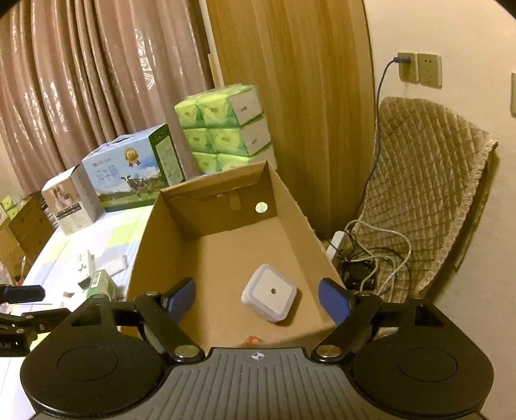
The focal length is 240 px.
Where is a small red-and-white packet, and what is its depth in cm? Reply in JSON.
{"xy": [253, 339], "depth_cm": 29.5}
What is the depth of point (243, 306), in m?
0.35
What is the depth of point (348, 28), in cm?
54.1
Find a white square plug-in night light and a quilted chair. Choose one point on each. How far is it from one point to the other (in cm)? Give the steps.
White square plug-in night light: at (269, 296), depth ≈ 30.5 cm
Quilted chair: at (419, 193), depth ≈ 53.4 cm
Gap in the image plane ≈ 44.9 cm
Depth gap = 53.4 - 30.5 = 22.9 cm
Total distance = √(gap in the image plane² + depth gap²) = √(44.9² + 22.9²) = 50.4 cm
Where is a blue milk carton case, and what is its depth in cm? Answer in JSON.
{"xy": [132, 167], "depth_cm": 59.2}
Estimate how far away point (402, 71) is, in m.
0.50
